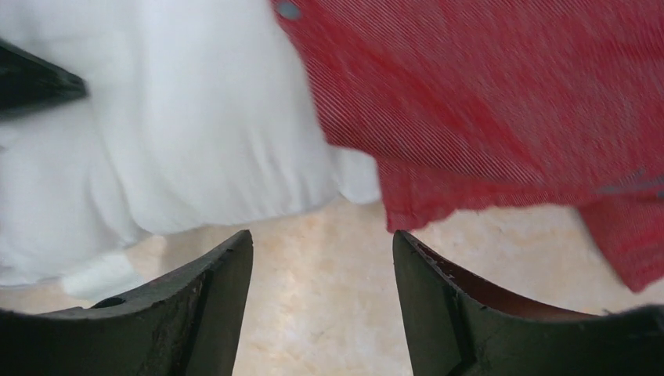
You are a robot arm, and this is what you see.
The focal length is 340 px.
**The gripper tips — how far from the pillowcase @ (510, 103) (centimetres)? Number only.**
12.4

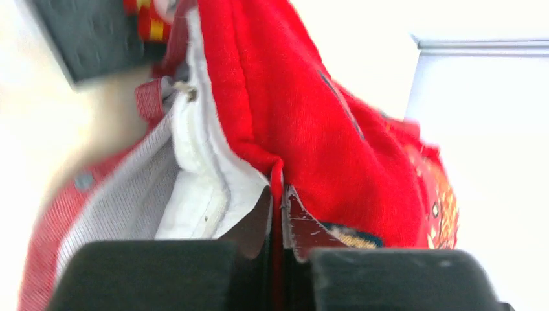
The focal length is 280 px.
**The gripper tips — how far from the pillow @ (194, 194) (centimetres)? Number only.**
5.5

